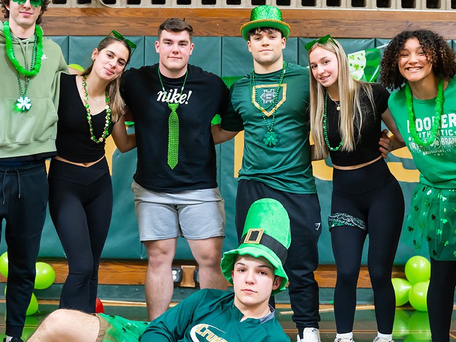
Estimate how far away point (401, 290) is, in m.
5.98
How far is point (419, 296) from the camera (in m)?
5.89
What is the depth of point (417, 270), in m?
6.01
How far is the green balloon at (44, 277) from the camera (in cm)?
600.4
